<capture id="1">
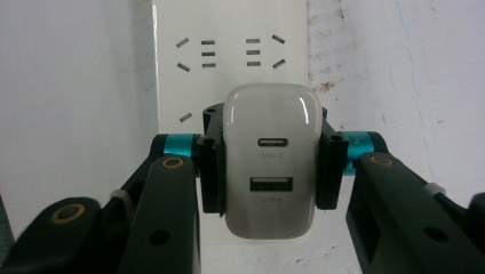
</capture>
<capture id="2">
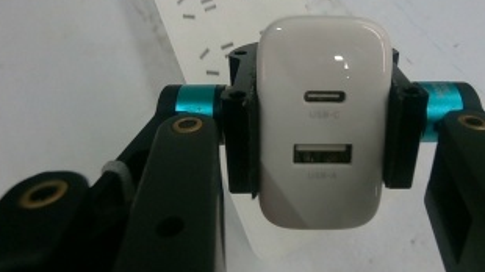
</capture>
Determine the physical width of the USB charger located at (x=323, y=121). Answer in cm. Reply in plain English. That'd be about 3.4 cm.
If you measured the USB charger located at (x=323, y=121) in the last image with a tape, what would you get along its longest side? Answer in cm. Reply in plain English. 6.1 cm end to end.
